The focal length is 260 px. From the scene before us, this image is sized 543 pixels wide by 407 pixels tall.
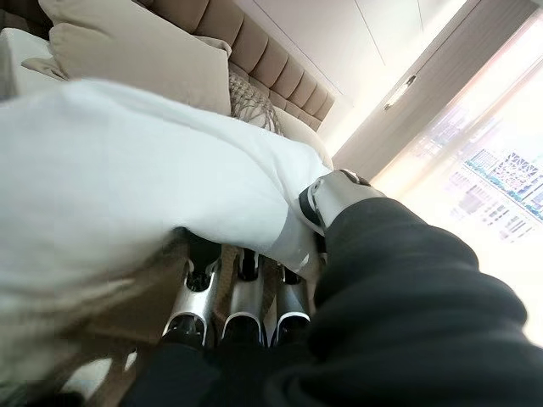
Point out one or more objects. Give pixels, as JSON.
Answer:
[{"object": "padded headboard", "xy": [277, 72]}, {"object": "duvet", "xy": [127, 162]}]

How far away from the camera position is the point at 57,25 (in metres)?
0.680

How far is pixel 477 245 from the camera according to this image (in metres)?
1.934

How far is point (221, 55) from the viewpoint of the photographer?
1117 millimetres

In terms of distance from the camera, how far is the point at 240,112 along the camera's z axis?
118.9cm

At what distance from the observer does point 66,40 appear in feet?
2.249
